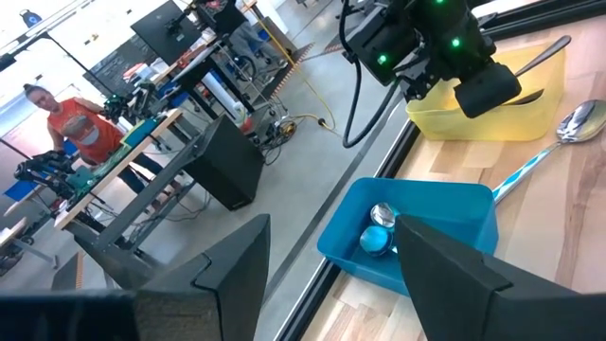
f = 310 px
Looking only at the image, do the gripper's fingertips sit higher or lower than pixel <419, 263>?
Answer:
higher
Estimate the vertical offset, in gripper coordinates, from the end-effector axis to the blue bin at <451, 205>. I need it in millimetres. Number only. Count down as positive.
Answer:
102
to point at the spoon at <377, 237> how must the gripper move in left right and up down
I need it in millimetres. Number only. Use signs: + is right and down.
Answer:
85, 165
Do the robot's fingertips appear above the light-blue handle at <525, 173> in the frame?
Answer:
no
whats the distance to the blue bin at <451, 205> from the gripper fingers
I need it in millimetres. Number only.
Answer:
296
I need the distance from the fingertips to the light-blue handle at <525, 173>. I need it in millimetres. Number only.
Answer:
350
